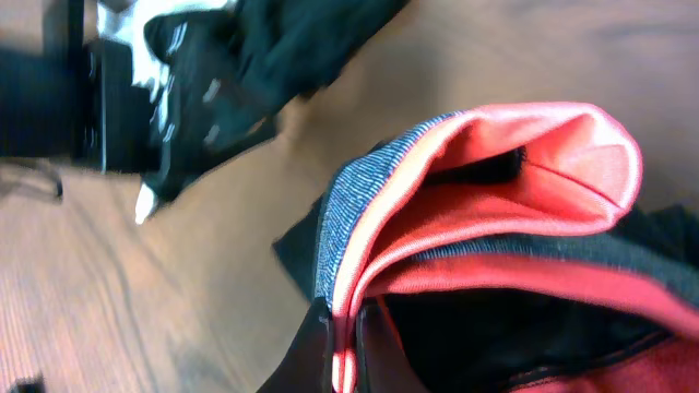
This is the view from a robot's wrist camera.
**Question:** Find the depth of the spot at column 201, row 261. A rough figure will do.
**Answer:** 0.38 meters

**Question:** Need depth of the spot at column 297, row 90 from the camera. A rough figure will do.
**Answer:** 0.38 meters

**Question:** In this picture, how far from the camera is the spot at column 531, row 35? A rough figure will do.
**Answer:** 0.32 meters

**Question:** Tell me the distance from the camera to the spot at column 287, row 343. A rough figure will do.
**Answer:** 0.31 meters

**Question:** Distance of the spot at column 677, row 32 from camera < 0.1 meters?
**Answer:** no

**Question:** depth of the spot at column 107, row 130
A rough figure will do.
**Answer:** 0.15 meters

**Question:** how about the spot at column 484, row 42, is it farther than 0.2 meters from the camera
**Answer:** yes

